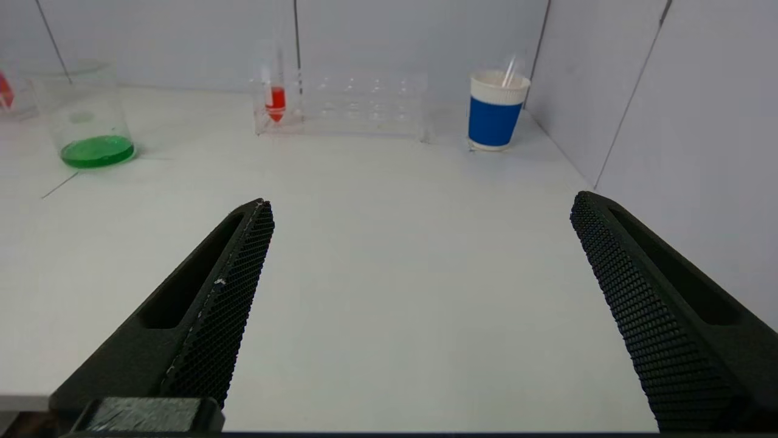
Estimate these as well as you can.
A grasp on the blue-and-white paper cup requires a jaw opening of about 64 millimeters.
The blue-and-white paper cup has a depth from the camera of 496 millimeters.
The longest visible dimension of the blue-and-white paper cup is 110 millimeters.
